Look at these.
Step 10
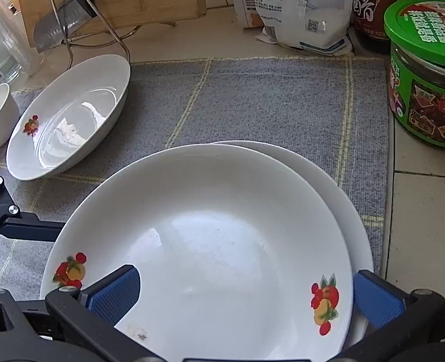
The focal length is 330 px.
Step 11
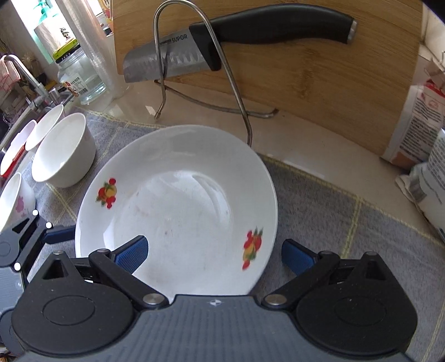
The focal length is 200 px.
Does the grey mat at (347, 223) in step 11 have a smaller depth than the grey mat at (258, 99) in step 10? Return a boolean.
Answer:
True
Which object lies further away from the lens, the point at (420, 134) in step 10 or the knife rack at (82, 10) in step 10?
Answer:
The knife rack at (82, 10) in step 10
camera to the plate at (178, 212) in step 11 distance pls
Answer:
7.0 inches
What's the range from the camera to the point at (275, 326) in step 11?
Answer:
1.7 inches
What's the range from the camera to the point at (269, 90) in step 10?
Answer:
11.0 inches
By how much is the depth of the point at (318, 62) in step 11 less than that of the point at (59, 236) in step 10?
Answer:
2.8 inches
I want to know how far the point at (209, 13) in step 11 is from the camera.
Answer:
5.0 inches
